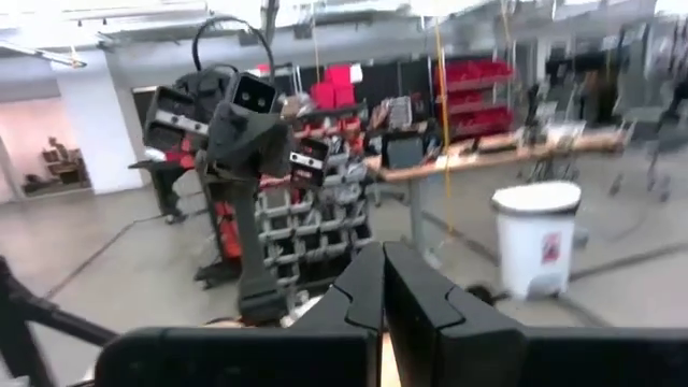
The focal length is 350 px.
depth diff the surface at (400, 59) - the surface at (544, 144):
2.3 m
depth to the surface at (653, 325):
1.7 m
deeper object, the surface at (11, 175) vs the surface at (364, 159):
The surface at (11, 175)
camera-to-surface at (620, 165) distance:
4.4 m
